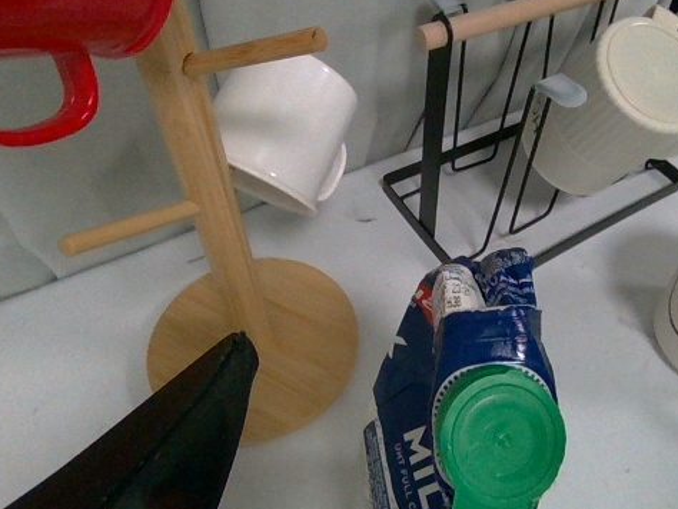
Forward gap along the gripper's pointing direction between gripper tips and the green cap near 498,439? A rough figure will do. ~0.01 m
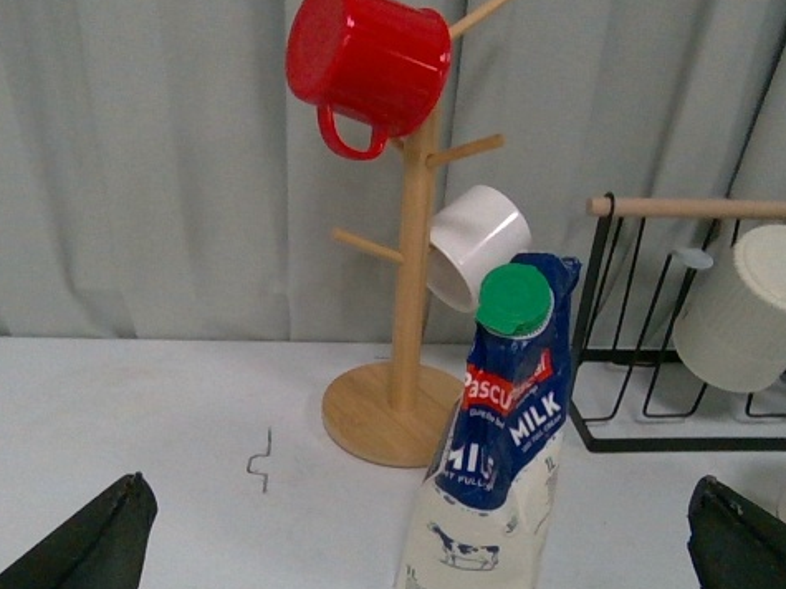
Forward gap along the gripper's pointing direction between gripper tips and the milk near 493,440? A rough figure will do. ~0.16 m
